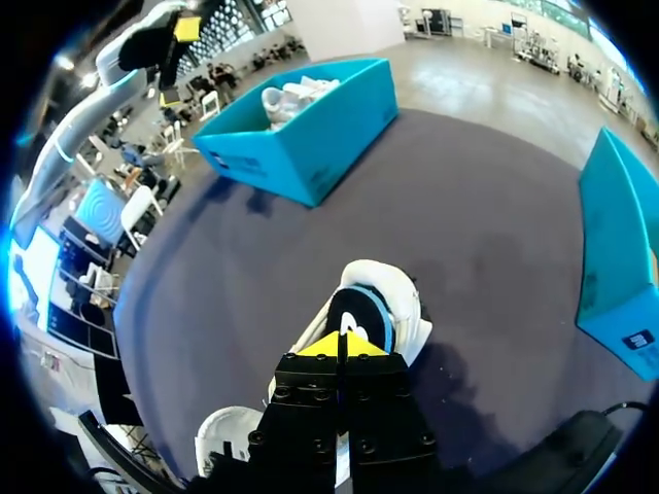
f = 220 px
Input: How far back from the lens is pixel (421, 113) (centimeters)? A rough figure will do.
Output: It's about 38 cm away.
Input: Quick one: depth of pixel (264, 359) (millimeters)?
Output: 234 mm from the camera.
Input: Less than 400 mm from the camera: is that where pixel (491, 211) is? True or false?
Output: True.
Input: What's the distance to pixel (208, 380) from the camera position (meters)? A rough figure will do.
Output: I'd estimate 0.24 m.
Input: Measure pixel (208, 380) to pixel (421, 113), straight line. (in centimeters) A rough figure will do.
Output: I get 64 cm.
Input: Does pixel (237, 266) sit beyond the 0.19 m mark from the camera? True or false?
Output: True.
